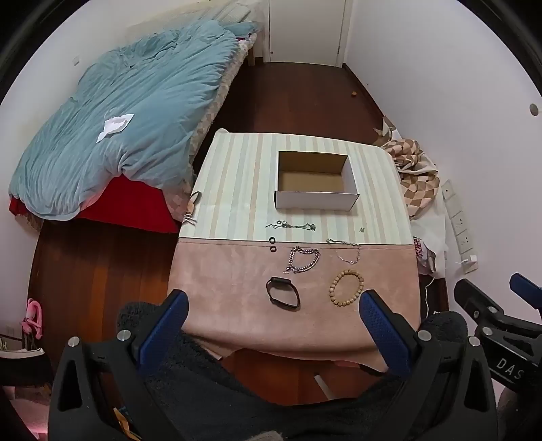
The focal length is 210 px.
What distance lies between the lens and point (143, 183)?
0.503m

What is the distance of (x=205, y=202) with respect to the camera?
0.487 m

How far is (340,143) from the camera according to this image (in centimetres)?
57.8

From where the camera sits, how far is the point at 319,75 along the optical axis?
66.67 inches

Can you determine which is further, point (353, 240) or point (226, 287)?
point (353, 240)

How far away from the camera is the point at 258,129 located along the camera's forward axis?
1259 mm

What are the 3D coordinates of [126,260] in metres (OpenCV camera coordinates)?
(-0.736, 0.153, 0.859)

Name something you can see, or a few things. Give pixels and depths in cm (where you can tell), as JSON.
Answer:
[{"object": "small cloth-covered table", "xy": [236, 277], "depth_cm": 41.0}, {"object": "black band", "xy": [283, 293]}, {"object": "heavy silver chain bracelet", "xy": [303, 259]}, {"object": "thin silver chain", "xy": [346, 250]}, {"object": "thin dark chain", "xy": [286, 225]}, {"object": "blue duvet", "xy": [118, 129], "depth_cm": 39.4}]

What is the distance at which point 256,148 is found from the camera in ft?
1.852

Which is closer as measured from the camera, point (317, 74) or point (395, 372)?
point (395, 372)

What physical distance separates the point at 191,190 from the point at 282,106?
46.57 inches

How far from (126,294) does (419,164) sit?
1.593 metres

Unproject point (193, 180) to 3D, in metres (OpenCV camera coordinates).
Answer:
(-0.245, -0.156, 0.607)

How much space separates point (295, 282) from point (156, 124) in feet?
1.709

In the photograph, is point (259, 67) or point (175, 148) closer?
point (175, 148)

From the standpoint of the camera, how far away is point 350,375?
2.148ft

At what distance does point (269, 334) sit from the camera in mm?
361

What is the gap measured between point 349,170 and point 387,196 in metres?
0.143
